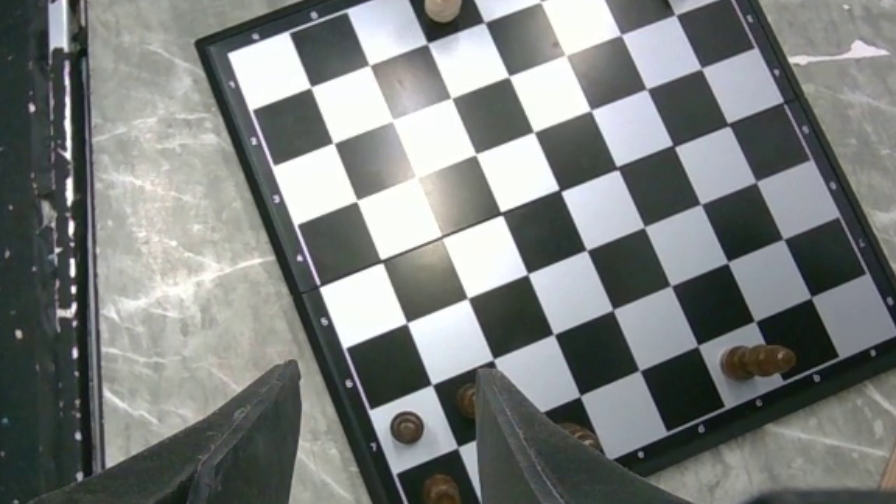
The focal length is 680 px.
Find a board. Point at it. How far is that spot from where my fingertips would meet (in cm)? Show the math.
Where the fingertips would meet: pixel (384, 385), depth ≈ 14.9 cm
Board: pixel (551, 190), depth ≈ 33.4 cm
Ahead = object depth - fingertip depth = 33.4 - 14.9 = 18.5 cm
Right of the fingertips ≈ 7.5 cm
Down from the fingertips ≈ -7.3 cm
Distance = √(ahead² + right² + down²) = √(18.5² + 7.5² + (-7.3)²) = 21.3 cm
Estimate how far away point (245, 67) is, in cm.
33.9
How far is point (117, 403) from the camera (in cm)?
33.2
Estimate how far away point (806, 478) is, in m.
0.335
